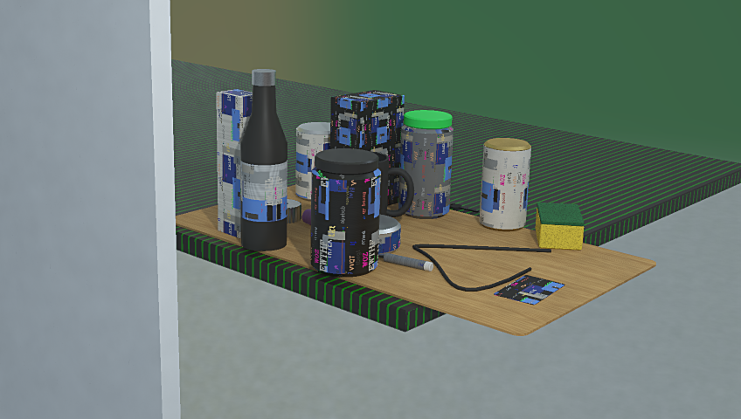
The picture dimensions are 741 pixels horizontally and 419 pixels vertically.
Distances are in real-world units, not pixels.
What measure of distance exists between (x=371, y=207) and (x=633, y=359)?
2.301 metres

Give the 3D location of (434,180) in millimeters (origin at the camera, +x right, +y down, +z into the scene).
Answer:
(92, -42, 1498)

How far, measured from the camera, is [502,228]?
1.466 meters

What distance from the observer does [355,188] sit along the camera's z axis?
1.239 metres

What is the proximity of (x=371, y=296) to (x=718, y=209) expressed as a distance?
164.99 inches

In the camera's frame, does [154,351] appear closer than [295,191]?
Yes

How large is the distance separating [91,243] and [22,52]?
0.186m

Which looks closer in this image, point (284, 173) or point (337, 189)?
point (337, 189)

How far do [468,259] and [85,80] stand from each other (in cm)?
61.3

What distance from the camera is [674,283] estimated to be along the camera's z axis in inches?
158.97

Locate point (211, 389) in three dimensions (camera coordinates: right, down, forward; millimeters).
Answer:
(-466, 527, 3056)

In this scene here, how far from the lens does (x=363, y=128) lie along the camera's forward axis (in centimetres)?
150.1

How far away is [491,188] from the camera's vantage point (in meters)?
1.458

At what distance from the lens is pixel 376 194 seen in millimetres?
1262

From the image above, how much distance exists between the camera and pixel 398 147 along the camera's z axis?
1.567m

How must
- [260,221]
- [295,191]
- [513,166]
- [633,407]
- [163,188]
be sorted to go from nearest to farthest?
[163,188] → [260,221] → [513,166] → [295,191] → [633,407]

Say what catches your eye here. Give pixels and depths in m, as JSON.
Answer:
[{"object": "jar", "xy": [426, 162], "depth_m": 1.489}, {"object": "can", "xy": [504, 184], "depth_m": 1.448}]

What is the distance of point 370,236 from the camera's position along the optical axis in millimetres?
1269
